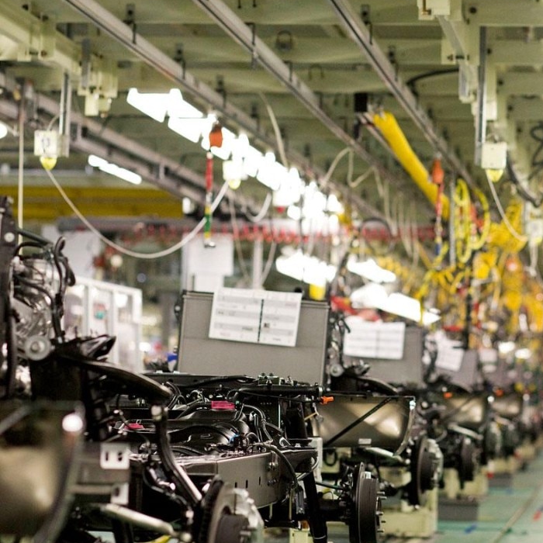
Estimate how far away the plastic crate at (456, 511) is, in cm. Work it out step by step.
Edges: (438, 509), (478, 510)
Real size ≈ 37.8 cm
Size in pixels = sqrt((478 - 438)^2 + (510 - 509)^2) = 40 px
Focal length ≈ 1330 px
Depth = focal length * real size / size in pixels = 1330 * 37.8 / 40 = 1256.8 cm
